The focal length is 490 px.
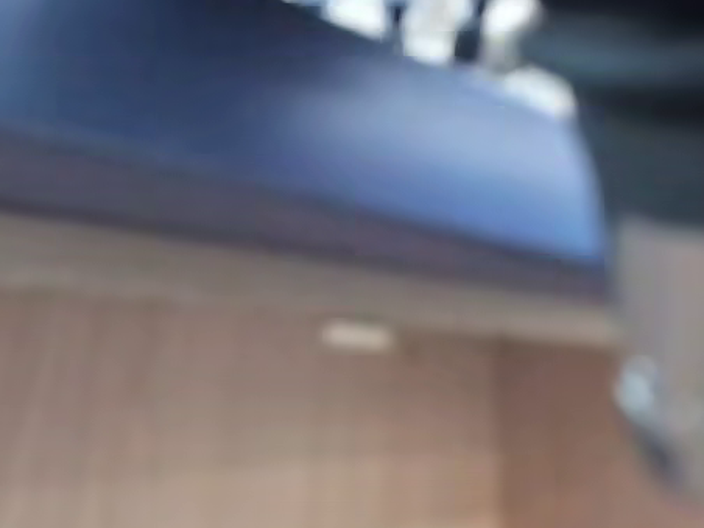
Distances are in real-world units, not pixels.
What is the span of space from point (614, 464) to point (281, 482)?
0.312 m

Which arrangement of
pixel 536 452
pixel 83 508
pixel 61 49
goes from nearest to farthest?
pixel 61 49 → pixel 83 508 → pixel 536 452

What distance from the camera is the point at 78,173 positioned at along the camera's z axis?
74 millimetres

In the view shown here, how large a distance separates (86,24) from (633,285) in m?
0.087

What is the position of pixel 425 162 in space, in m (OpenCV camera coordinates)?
(0.014, -0.019, 0.093)

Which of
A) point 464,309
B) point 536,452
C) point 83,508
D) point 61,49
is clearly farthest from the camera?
point 536,452

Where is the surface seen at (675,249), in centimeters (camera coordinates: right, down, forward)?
(4.1, -0.2, 6.0)

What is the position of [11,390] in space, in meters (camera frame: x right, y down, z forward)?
(-0.257, 0.095, 0.379)

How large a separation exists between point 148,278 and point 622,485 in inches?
19.50

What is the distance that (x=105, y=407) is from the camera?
0.403 metres

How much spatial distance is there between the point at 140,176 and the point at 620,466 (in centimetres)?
51.2

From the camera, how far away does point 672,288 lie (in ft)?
0.211

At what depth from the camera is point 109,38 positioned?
7.3cm

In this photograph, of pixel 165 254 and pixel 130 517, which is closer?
pixel 165 254

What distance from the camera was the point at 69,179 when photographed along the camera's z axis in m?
0.076

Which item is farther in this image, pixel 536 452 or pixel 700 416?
pixel 536 452

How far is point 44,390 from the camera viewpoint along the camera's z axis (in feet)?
1.271

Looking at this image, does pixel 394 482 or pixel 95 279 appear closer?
pixel 95 279

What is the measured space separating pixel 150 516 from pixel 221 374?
122mm

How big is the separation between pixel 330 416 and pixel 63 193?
1.448 ft

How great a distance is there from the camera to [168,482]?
0.413 meters

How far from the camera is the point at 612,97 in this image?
46mm

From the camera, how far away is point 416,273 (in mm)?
115
